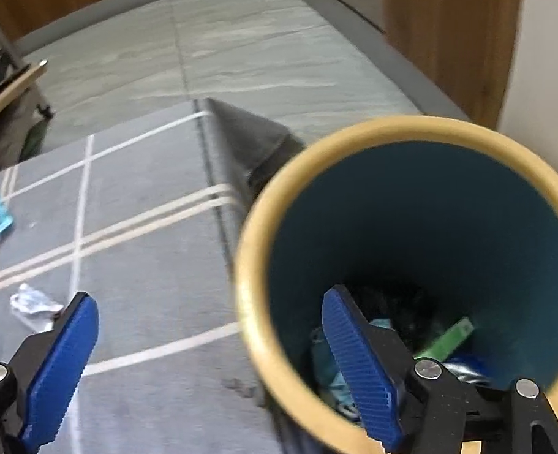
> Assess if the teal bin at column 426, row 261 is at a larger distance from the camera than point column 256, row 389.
Yes.
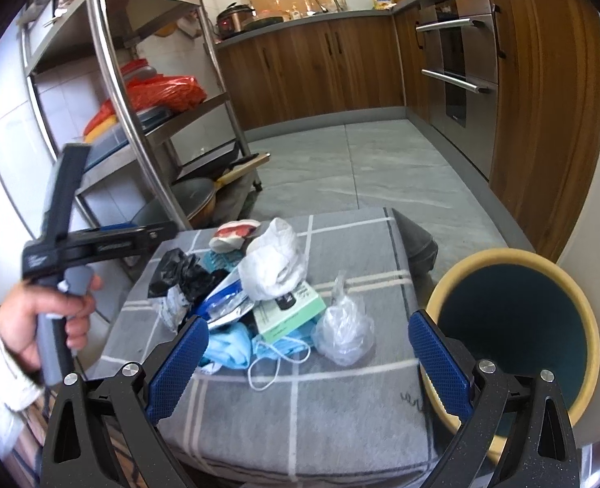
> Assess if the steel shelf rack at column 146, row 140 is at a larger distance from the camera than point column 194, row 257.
Yes.
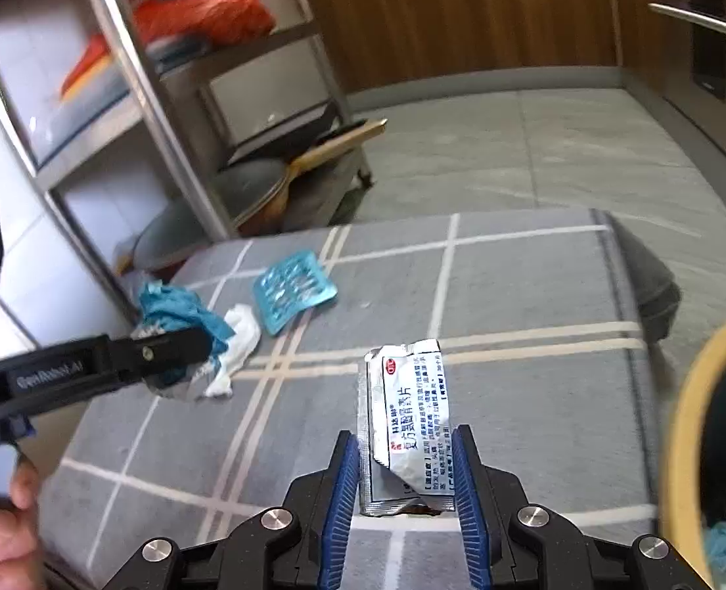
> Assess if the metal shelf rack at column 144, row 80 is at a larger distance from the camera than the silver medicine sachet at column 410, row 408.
Yes.
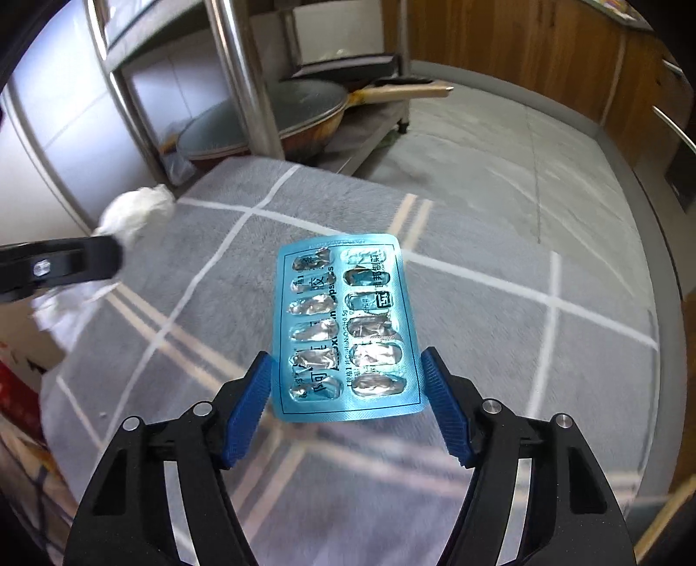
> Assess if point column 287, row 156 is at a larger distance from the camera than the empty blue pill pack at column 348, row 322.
Yes.
